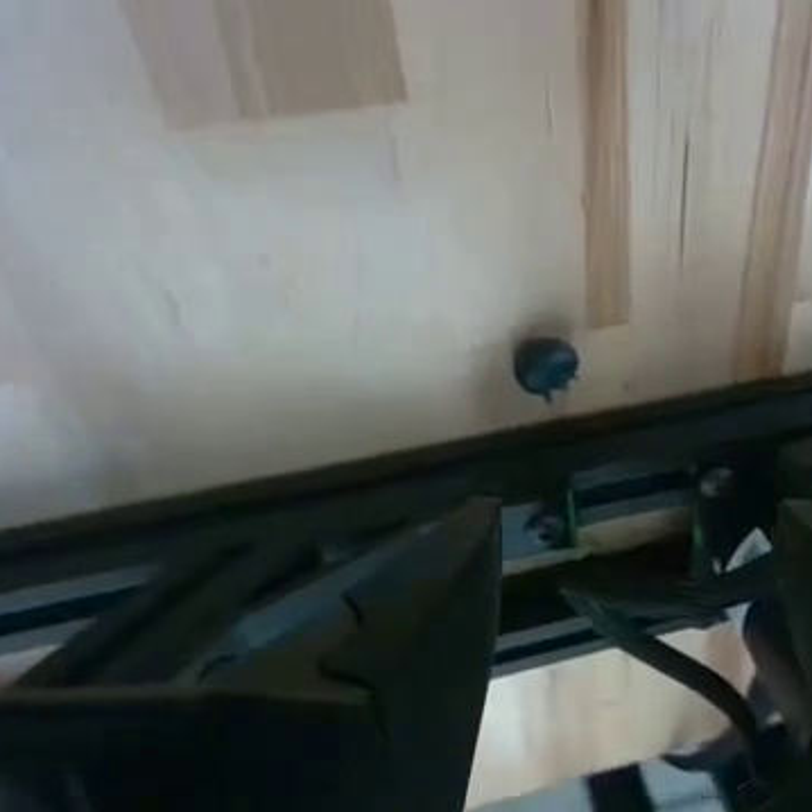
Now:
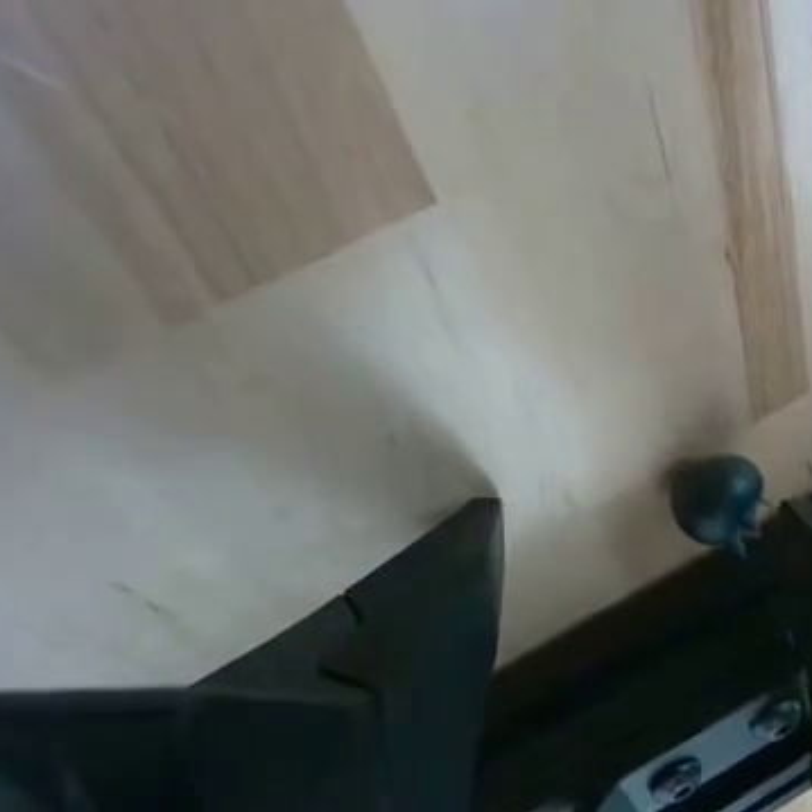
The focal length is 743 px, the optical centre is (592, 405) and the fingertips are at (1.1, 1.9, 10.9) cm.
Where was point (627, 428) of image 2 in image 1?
[496, 300]
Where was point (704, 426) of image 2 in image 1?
[550, 316]
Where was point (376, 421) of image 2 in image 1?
[341, 236]
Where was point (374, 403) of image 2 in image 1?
[342, 223]
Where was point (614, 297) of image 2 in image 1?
[503, 202]
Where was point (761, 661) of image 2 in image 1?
[543, 482]
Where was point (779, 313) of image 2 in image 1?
[613, 256]
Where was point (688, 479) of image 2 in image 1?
[527, 345]
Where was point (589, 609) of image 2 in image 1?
[447, 430]
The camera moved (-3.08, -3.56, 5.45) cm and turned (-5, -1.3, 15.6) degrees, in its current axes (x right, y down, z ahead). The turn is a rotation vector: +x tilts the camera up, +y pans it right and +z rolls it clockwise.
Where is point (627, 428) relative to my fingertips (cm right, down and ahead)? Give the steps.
Match in image 1: (496, 300)
Lens distortion: small
With the camera's turn undone = (496, 300) rotated by (5, 1.3, -15.6) degrees = (478, 262)
Disparity in y = 262 - 428 = -166 px
Pixels from centre = 262 - 405 = -143 px
Depth = (focal length · move down - pixels from centre · move ahead) / disparity = (743 · (-3.56) - (-143) · 5.45) / (-166) = (-2645.08 - (-779.35)) / (-166) = -1865.73 / (-166) = 11.2 cm
Right of the camera = (x - centre x) · depth / focal length = (627 - 592) · 11.2 / 743 = 0.5 cm
Down from the camera = (y - centre y) · depth / focal length = (428 - 405) · 11.2 / 743 = 0.3 cm
Offset = (right, down, depth) - fingertips = (0.5, 0.3, 11.2) - (1.1, 1.9, 10.9) = (-0.6, -1.6, 0.3) cm
Between the fingers? maybe
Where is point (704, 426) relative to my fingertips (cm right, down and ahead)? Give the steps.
Match in image 1: (550, 316)
Lens distortion: small
With the camera's turn undone = (550, 316) rotated by (5, 1.3, -15.6) degrees = (535, 263)
Disparity in x = 535 - 704 = -169 px
Pixels from centre = 535 - 592 = -57 px
Depth = (focal length · move right - pixels from centre · move ahead) / disparity = (743 · (-3.08) - (-57) · 5.45) / (-169) = (-2288.44 - (-310.65)) / (-169) = -1977.79 / (-169) = 11.7 cm
Right of the camera = (x - centre x) · depth / focal length = (704 - 592) · 11.7 / 743 = 1.8 cm
Down from the camera = (y - centre y) · depth / focal length = (426 - 405) · 11.7 / 743 = 0.3 cm
Offset = (right, down, depth) - fingertips = (1.8, 0.3, 11.7) - (1.1, 1.9, 10.9) = (0.7, -1.6, 0.8) cm
Between the fingers? maybe
